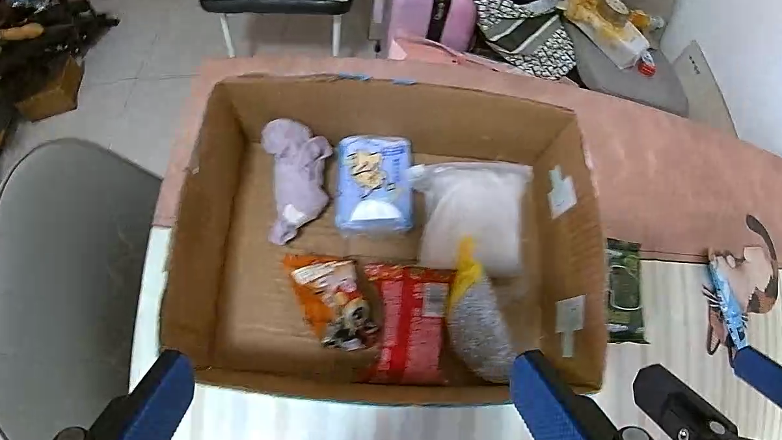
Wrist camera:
Cropping in from just one edge, from which edge, bottom or top, would the silver scrubber at (479, 323) survive longer than the blue tissue pack at (375, 189)? Answer in JSON.
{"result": "top"}

To check whether a tray fits between them, you run a ruler from the silver scrubber at (479, 323) toward the orange snack packet at (332, 300). Which way in the picture does it point, right or left? Answer in JSON.
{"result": "left"}

